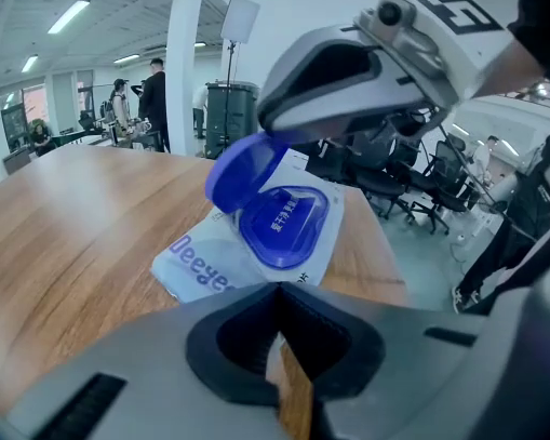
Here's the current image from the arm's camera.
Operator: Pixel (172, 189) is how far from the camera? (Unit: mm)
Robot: Close to 202 mm.
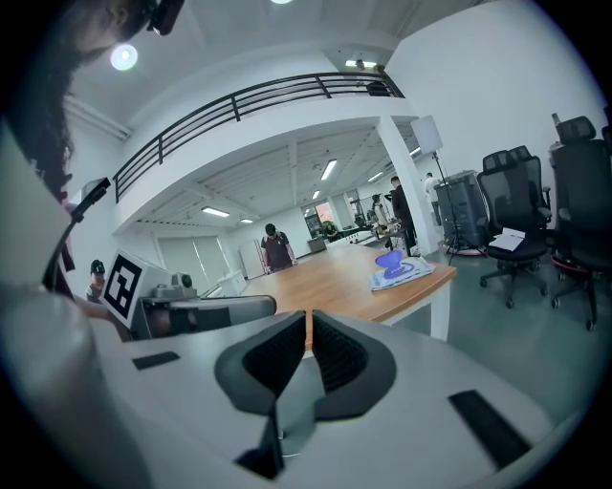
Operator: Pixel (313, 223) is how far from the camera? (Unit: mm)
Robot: Close to 5534 mm.
